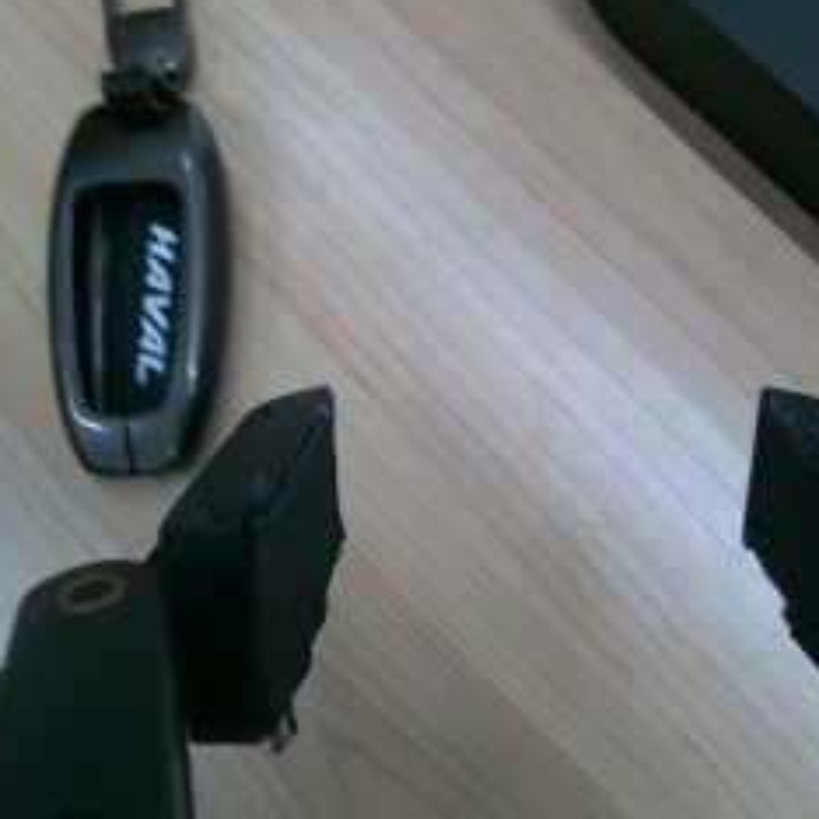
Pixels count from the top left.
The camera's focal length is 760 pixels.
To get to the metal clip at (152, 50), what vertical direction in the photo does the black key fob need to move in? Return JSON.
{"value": "up"}
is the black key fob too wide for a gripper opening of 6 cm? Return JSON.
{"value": false}
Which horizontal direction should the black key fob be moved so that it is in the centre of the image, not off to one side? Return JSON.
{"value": "right"}
